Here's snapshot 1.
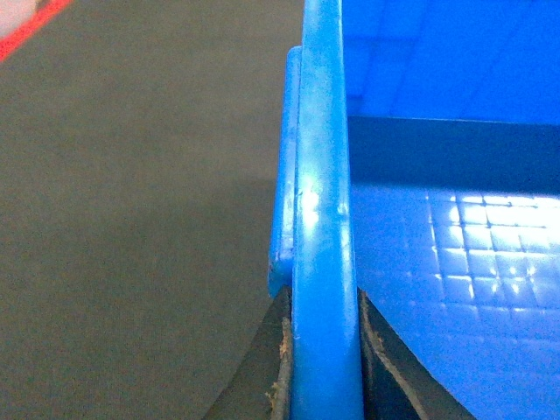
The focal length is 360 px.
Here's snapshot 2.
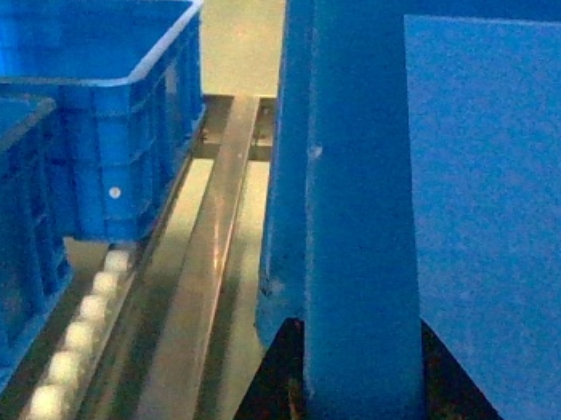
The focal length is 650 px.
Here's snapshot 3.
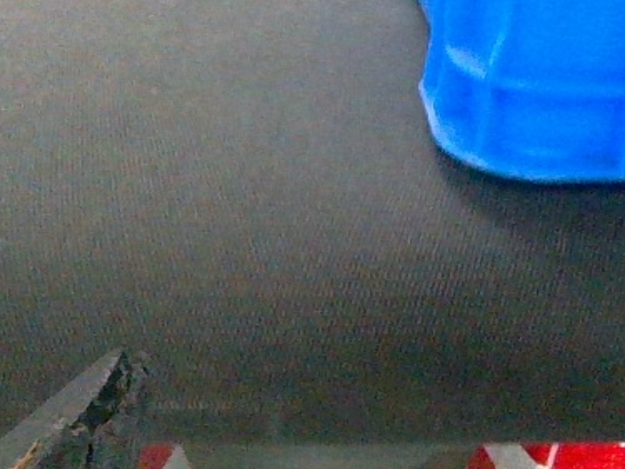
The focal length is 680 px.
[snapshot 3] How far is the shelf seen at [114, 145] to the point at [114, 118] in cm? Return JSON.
{"estimate_cm": 2.4}
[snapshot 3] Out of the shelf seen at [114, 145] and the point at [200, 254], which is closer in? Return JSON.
{"estimate": "point at [200, 254]"}
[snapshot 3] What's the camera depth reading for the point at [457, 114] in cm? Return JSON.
{"estimate_cm": 21.8}
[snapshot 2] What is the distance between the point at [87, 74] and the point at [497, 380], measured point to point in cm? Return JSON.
{"estimate_cm": 83.0}
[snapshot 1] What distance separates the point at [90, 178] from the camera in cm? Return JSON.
{"estimate_cm": 40.0}
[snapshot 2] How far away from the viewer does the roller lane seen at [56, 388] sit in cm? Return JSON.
{"estimate_cm": 47.0}
